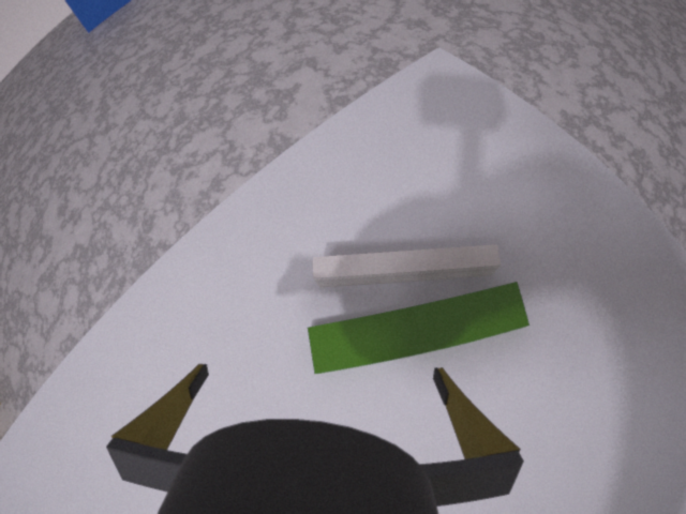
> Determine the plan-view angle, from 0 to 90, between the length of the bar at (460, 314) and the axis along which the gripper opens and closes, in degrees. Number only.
10
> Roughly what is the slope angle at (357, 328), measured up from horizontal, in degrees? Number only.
0
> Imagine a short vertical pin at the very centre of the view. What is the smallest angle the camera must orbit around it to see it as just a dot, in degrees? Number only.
21
